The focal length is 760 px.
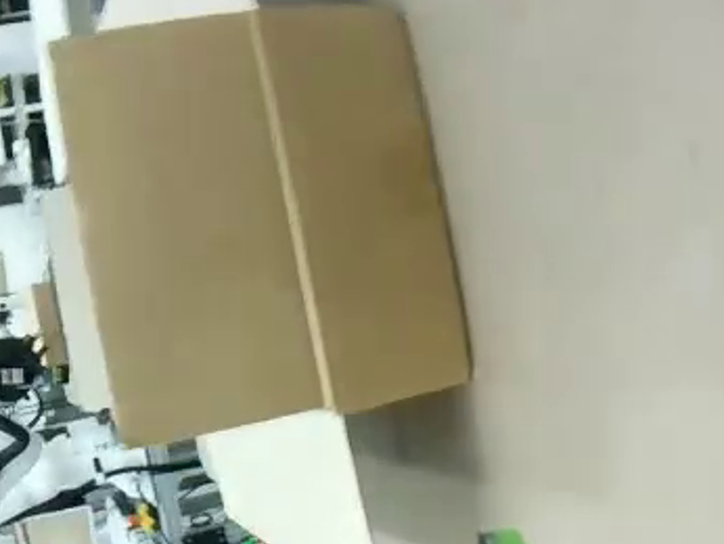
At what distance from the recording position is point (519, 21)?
391 mm

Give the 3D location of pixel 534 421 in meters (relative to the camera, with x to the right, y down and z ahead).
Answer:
(0.103, 0.085, 0.432)

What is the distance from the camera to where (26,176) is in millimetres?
4940

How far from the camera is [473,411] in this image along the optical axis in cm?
48.7

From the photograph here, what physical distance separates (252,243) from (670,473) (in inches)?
10.01

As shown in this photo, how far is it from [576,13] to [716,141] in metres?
0.10

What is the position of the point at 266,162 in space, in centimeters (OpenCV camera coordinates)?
(-5.3, -6.3, 42.9)

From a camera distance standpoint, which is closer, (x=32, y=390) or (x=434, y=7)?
(x=434, y=7)

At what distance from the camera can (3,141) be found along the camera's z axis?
4894 millimetres

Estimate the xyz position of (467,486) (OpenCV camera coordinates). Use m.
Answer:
(0.075, 0.144, 0.503)

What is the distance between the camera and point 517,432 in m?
0.45

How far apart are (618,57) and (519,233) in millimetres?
120

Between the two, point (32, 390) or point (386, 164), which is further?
point (32, 390)

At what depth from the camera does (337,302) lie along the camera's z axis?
1.425ft

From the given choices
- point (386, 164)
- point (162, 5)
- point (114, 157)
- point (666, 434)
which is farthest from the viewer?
point (162, 5)

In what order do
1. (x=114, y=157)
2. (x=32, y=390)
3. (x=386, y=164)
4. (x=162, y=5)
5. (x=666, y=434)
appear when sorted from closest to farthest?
1. (x=666, y=434)
2. (x=114, y=157)
3. (x=386, y=164)
4. (x=162, y=5)
5. (x=32, y=390)

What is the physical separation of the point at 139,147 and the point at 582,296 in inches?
9.88

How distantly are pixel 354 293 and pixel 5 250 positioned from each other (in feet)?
20.57

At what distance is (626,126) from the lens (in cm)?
34.0

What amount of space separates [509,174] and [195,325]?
0.638 ft

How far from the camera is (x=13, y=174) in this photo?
504.3 cm

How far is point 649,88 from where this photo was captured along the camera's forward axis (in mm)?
325

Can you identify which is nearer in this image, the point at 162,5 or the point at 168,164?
the point at 168,164
